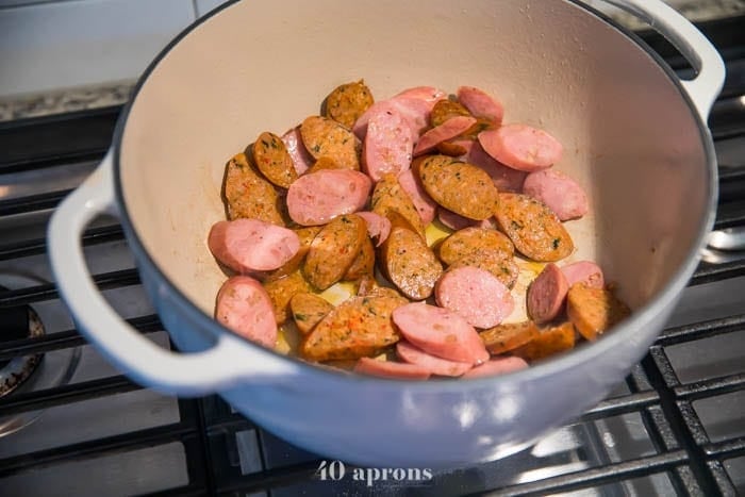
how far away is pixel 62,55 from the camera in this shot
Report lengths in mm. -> 714
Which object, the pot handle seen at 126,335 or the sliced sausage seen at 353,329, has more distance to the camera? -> sliced sausage
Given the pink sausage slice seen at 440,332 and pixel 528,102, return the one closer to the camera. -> pink sausage slice seen at 440,332
